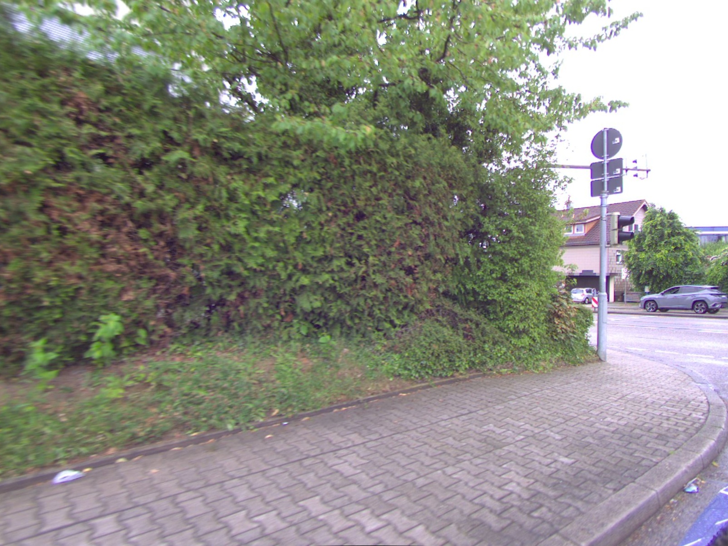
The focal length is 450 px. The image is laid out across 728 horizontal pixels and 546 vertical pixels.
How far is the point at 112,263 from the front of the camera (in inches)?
146

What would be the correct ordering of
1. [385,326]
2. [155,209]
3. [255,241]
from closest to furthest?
1. [155,209]
2. [255,241]
3. [385,326]

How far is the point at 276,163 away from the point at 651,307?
99.4ft

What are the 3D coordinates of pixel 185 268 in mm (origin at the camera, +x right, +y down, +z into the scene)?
(-1629, -45, 4157)

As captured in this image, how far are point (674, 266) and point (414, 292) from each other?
35.8m

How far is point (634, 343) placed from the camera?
12248 mm

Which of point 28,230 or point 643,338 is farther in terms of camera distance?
point 643,338

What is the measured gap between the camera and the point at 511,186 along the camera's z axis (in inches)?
265

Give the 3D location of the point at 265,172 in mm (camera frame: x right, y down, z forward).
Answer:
(-1000, -986, 4594)

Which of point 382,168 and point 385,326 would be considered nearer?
point 382,168

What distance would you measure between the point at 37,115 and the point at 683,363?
11.0 meters

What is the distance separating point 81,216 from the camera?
3500mm

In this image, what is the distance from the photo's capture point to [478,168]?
25.4ft

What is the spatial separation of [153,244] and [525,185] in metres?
5.52

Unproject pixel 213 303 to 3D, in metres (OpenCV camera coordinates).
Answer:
(-1.66, 0.33, 5.04)

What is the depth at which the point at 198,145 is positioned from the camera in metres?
4.13

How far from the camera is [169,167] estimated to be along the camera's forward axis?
4026mm

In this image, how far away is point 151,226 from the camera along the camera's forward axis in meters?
3.87

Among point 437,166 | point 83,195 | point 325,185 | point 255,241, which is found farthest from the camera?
point 437,166

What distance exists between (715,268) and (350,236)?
36.6 meters

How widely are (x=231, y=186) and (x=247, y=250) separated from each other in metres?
0.60

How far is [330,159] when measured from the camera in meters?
4.82

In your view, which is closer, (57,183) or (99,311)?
(57,183)
